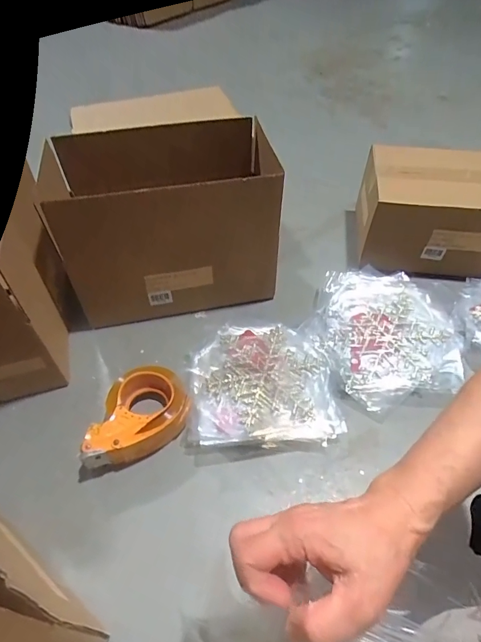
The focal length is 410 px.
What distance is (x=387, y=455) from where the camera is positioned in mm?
588

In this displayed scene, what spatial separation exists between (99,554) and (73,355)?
12.39 inches

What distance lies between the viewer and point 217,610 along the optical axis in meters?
0.458

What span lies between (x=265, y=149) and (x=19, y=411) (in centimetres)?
57.9

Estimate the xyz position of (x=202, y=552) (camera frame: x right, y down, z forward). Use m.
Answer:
(-0.047, 0.286, 0.503)

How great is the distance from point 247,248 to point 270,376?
0.232 metres

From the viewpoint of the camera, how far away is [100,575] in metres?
0.479

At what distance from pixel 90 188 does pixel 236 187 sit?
0.308m

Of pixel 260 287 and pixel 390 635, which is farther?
pixel 260 287

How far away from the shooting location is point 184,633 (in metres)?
0.450

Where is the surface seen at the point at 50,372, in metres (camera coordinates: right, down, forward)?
(-0.292, 0.078, 0.624)

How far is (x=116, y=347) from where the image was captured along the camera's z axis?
70.9 centimetres

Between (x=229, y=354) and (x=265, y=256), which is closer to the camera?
(x=229, y=354)

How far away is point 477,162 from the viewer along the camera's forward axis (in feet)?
2.529

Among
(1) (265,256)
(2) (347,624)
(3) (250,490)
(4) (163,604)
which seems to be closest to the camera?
(2) (347,624)

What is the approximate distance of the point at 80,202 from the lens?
554 mm

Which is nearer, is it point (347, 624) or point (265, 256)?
point (347, 624)

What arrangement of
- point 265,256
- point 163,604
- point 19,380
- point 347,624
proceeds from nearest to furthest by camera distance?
1. point 347,624
2. point 163,604
3. point 19,380
4. point 265,256

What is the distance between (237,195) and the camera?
612 mm

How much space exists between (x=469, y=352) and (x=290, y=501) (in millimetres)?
389

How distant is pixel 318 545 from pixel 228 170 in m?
0.670

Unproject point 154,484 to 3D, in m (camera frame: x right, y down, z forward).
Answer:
(-0.119, 0.226, 0.560)

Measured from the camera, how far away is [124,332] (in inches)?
28.78
